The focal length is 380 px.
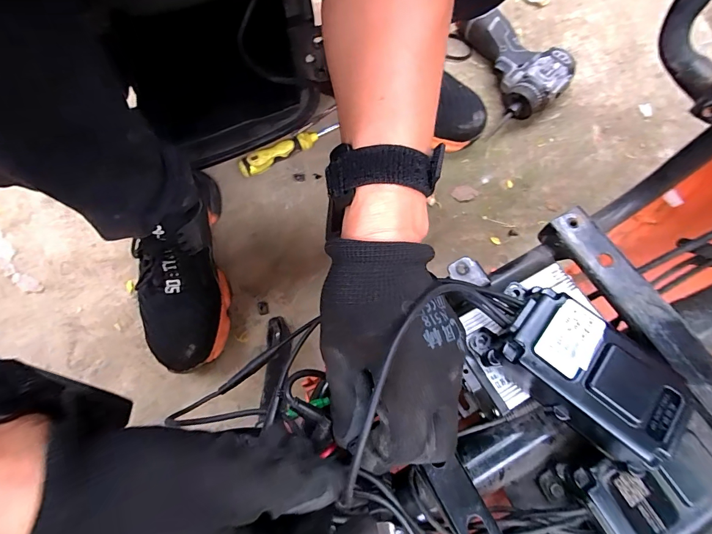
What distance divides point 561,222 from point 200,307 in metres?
0.377

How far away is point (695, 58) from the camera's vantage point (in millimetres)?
234

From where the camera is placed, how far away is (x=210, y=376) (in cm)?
50.1

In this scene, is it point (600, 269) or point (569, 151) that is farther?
point (569, 151)

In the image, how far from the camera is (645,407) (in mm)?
211

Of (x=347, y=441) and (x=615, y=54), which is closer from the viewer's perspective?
(x=347, y=441)

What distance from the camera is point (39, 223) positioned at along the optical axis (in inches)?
21.11

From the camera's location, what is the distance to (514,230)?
53.4 centimetres

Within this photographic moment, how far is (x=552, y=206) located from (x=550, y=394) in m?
0.389

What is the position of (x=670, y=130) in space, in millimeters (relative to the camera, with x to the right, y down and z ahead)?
(473, -206, 571)

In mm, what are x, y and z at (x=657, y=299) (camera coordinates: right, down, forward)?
(207, 23, 261)

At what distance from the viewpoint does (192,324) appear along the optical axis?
1.421 ft

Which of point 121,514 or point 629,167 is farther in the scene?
point 629,167

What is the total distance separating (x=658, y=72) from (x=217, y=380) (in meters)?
0.810

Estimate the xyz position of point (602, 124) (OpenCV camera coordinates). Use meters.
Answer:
(0.373, -0.215, 0.573)

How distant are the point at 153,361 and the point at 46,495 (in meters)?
0.412

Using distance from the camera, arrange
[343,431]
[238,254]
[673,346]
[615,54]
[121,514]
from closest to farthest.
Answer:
[121,514], [343,431], [673,346], [238,254], [615,54]

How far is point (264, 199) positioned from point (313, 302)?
0.556 ft

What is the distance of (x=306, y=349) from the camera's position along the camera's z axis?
49.9cm

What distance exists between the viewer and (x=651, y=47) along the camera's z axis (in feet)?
2.012

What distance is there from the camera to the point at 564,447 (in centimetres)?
25.8

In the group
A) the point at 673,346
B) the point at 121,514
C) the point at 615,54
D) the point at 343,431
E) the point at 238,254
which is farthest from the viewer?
the point at 615,54

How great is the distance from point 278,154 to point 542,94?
38.5 centimetres
